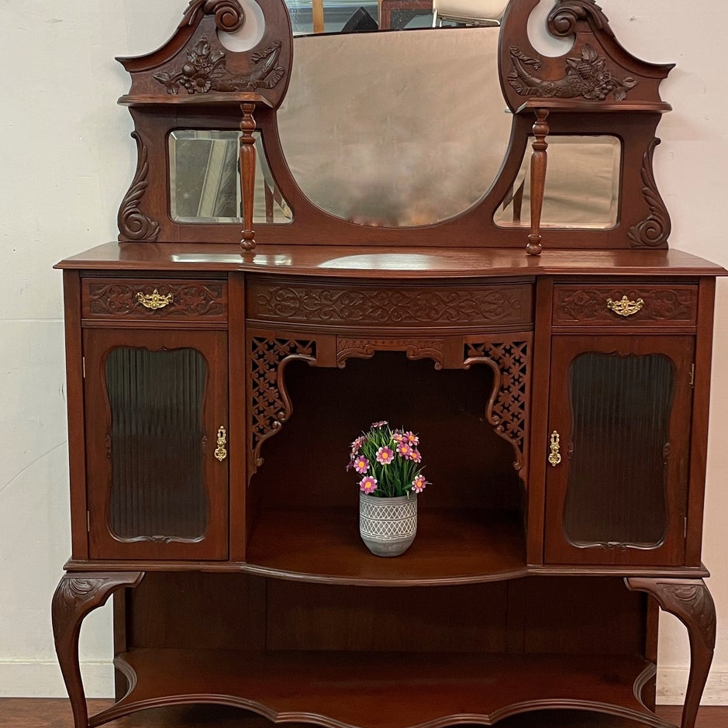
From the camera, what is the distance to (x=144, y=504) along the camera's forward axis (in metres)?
2.22

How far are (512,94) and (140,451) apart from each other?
1.24 m

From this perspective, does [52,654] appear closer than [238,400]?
No

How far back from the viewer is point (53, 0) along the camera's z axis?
2412mm

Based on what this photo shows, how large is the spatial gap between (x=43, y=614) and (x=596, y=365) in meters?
1.63

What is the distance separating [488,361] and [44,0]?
1.44 meters

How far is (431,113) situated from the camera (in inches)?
93.9

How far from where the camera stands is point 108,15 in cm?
241

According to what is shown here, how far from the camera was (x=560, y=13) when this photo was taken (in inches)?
92.2

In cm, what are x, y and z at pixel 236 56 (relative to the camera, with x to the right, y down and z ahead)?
(-32, -76, 239)

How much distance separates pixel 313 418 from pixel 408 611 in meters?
0.59

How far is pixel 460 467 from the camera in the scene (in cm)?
255

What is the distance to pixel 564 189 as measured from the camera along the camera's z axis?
2.41 meters

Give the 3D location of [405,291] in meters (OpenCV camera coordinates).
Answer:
(0.09, -0.16, 2.05)

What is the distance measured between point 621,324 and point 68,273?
120cm

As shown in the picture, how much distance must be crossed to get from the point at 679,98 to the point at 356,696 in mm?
1701

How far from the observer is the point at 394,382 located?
2509mm

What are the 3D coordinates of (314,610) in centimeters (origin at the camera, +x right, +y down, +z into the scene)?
(-13, 66, 263)

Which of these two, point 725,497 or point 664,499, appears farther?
point 725,497

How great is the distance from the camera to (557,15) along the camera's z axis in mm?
2344

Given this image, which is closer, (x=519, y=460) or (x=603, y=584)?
(x=519, y=460)
